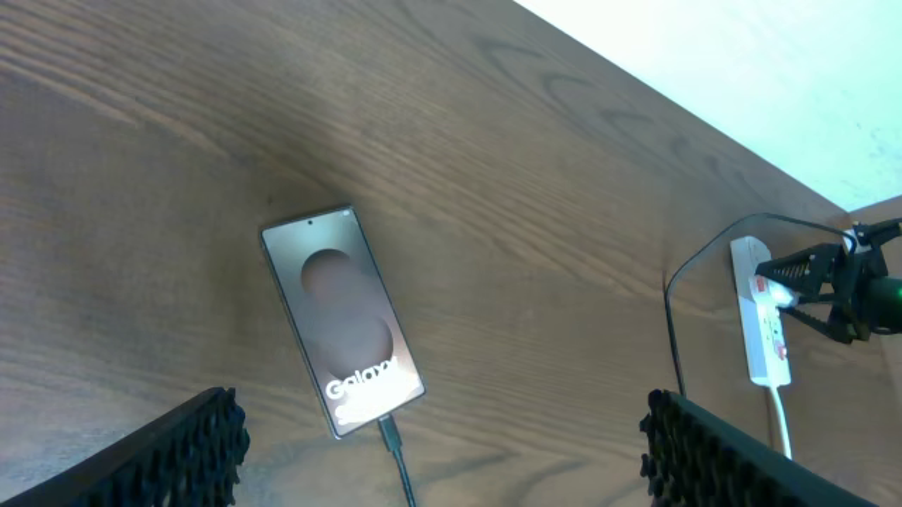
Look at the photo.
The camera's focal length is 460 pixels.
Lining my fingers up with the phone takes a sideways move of 8.4 cm left.
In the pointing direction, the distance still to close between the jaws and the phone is 21.7 cm.
